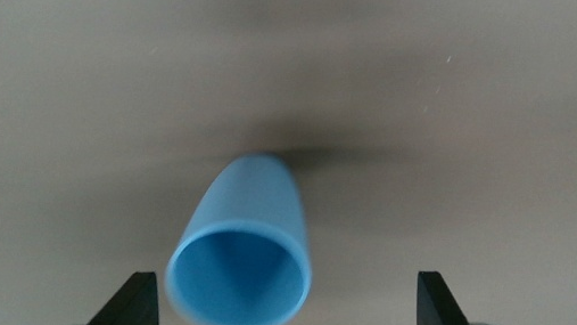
<question>Fingertips to the blue cup @ (248, 286): how far?</question>
<answer>about 13.5 cm</answer>
